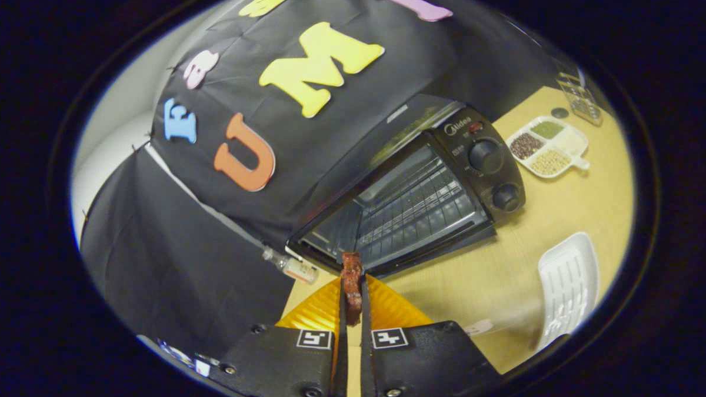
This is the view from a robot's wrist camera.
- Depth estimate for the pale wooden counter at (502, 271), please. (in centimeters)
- 17.1 cm
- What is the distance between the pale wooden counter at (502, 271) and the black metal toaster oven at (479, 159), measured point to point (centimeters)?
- 17.2 cm
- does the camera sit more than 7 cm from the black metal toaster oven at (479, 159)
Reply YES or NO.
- YES
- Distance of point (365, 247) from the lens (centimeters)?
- 38.0 cm
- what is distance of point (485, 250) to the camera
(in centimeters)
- 22.0 cm
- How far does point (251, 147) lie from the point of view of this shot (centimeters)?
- 65.1 cm
